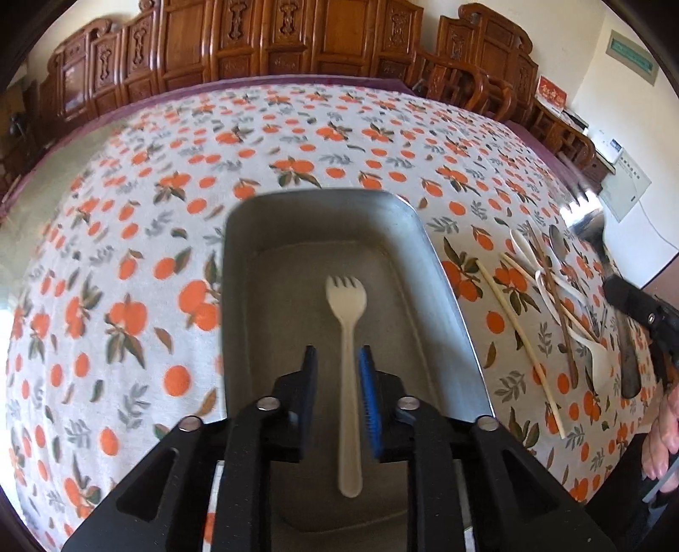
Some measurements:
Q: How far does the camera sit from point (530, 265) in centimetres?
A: 22.7 cm
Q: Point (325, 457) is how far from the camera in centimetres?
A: 13.0 cm
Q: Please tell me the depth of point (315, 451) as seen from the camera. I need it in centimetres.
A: 13.1 cm
